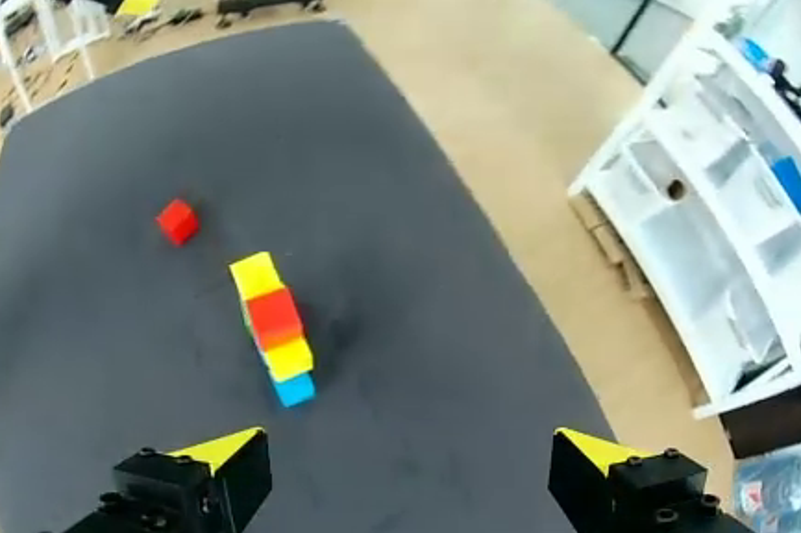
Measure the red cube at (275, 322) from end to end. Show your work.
Actual span ≈ 3.4 cm
Edges: (264, 294), (283, 343)
Apparent span = √((283 − 264)² + (343 − 294)²) = 53 px
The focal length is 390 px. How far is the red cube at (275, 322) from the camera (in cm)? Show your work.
Distance from the camera = focal length × actual span / apparent span = 390 × 3.4 / 53 = 25.0 cm
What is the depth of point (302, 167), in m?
0.433
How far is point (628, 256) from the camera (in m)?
1.472
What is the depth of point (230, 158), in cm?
41.6
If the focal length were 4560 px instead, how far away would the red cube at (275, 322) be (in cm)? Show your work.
Distance from the camera = focal length × actual span / apparent span = 4560 × 3.4 / 53 = 292.5 cm
